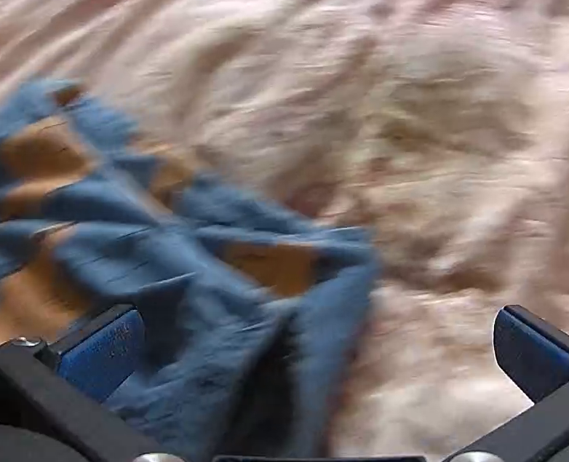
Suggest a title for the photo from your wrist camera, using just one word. Laundry
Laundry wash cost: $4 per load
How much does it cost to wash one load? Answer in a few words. $4 per load
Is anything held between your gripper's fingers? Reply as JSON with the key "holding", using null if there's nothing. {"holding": null}
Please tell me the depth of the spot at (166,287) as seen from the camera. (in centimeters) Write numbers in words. Eighteen centimetres.
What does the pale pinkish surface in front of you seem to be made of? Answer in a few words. Soft, fluffy fabric
